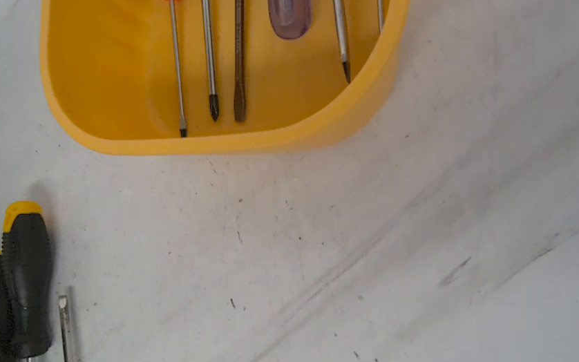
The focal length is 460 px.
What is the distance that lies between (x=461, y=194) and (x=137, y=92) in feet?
0.572

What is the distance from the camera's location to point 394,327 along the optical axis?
0.205m

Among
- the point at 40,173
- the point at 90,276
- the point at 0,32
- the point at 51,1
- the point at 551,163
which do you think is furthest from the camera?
the point at 0,32

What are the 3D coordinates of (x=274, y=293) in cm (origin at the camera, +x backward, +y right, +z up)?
(-22.6, -0.8, -5.3)

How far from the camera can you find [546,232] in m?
0.191

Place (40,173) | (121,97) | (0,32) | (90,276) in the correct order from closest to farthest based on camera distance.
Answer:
(121,97), (90,276), (40,173), (0,32)

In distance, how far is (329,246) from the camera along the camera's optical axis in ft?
0.724

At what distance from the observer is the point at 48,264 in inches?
10.53

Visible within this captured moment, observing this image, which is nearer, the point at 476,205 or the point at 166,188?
the point at 476,205

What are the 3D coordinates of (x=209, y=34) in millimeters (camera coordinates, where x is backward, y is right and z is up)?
(-253, -44, 73)

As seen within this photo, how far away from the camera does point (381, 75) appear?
0.519ft

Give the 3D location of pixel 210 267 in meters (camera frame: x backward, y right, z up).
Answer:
(-0.241, -0.043, -0.043)

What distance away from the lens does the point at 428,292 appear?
202 mm

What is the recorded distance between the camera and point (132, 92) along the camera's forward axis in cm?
25.4

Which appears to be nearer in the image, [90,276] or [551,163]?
[551,163]

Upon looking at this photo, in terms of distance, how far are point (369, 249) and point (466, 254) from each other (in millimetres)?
41

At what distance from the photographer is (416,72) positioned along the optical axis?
0.218 metres

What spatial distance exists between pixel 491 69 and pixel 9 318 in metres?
0.284

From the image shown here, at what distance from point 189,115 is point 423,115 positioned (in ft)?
0.402

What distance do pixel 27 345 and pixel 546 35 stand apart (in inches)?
11.87

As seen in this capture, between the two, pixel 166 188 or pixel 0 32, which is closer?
pixel 166 188

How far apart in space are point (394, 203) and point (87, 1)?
177 mm

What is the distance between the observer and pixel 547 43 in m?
0.201
